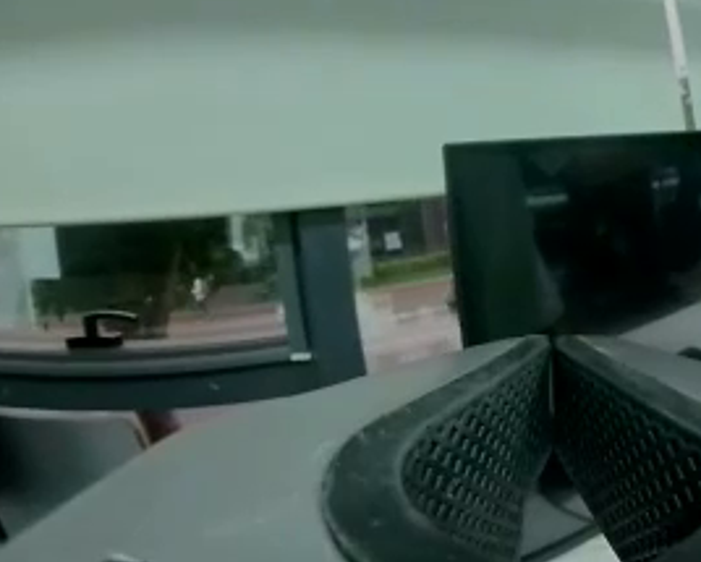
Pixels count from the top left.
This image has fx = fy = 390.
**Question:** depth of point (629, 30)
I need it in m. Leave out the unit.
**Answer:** 0.59

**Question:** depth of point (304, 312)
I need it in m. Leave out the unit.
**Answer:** 0.74

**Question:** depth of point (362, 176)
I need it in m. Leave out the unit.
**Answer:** 0.65

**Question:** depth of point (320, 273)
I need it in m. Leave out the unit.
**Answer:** 0.71

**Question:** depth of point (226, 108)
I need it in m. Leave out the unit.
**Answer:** 0.63

